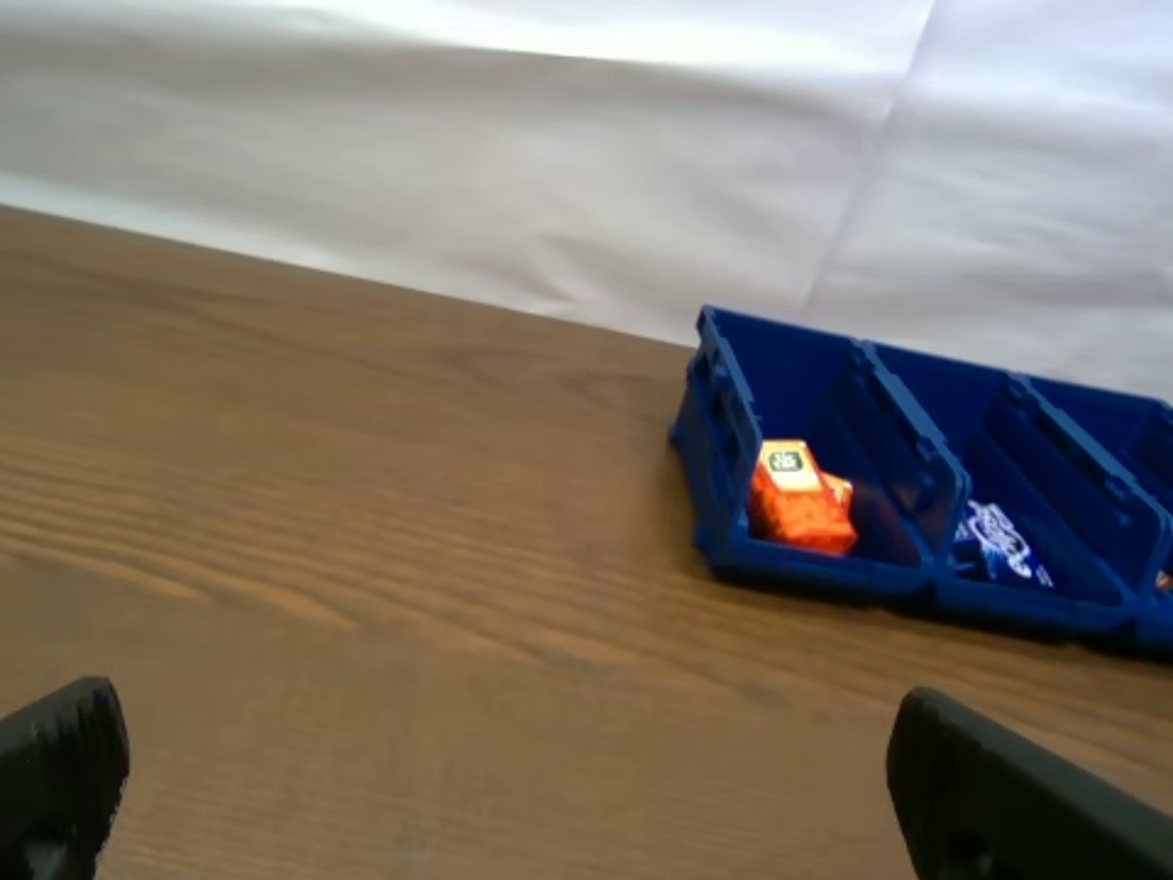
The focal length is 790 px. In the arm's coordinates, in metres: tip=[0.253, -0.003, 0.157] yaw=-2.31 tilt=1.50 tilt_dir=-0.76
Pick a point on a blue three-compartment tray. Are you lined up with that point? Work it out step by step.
Blue three-compartment tray: pixel (1135, 502)
Going straight down, the gripper lands: below the picture
Error right in the picture ~ 0.310 m
Error up in the picture ~ 0.257 m
Picture right, in the arm's axes = (cos(yaw), sin(yaw)) = (cos(-2.31), sin(-2.31)) = (-0.674, -0.739)
Picture up, in the arm's axes = (-sin(yaw), cos(yaw)) = (0.739, -0.674)
Move = error right * picture right + error up * picture up = 0.310 * (-0.674, -0.739) + 0.257 * (0.739, -0.674) = (-0.019, -0.402) m
Target = tip + move = (0.253, -0.003) + (-0.019, -0.402) = (0.234, -0.405) m
Length of the move = sqrt((-0.019)**2 + (-0.402)**2) = 0.402 m
Lined up (within 0.02 m)? 0.402 >= 0.02, so no
